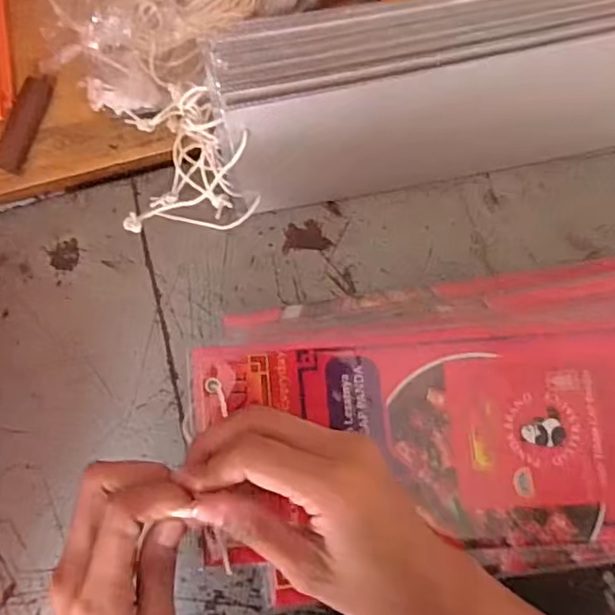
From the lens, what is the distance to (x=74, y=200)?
0.392 m

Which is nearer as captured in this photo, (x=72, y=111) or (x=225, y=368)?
(x=225, y=368)

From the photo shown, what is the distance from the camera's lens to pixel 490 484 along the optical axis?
31.0cm

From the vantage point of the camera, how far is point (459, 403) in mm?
312

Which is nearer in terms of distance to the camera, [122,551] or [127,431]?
[122,551]

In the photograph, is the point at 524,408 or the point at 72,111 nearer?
the point at 524,408

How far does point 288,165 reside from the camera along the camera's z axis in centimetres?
38.9

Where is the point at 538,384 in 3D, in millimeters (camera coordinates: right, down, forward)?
(113, 36, 316)

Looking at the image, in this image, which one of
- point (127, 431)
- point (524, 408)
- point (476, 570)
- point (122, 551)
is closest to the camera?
point (122, 551)

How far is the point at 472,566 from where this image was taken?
0.929 ft

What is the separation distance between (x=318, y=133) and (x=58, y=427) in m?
0.262

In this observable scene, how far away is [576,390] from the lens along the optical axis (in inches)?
12.45

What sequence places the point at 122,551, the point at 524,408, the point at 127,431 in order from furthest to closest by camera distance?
1. the point at 127,431
2. the point at 524,408
3. the point at 122,551

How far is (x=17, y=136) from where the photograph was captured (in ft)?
1.219

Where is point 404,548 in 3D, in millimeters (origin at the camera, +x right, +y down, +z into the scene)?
(37, 96, 256)

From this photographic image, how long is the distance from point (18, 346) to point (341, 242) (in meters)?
0.233

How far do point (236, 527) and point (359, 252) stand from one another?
0.209 metres

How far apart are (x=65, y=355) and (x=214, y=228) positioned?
0.134m

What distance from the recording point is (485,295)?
0.352 meters

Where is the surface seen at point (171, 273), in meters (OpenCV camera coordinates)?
(-0.095, -0.025, 0.391)

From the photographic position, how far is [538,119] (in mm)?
399

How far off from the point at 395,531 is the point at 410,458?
0.194 ft

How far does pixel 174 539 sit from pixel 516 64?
34.6 cm
